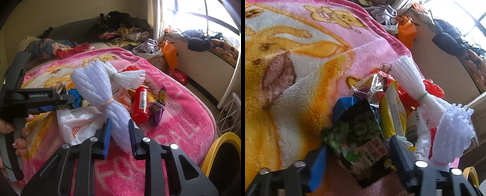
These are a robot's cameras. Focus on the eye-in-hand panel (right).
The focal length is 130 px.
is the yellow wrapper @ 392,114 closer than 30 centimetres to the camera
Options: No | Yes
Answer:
Yes
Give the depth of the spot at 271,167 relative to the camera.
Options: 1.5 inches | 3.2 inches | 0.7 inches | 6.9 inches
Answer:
3.2 inches
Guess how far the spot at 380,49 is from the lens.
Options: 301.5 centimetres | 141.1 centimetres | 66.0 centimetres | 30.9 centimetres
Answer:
30.9 centimetres
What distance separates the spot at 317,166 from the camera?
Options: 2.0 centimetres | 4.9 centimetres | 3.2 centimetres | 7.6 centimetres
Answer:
7.6 centimetres
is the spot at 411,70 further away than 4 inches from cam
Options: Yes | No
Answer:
Yes
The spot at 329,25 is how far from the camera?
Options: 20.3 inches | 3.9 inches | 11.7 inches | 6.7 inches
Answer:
11.7 inches
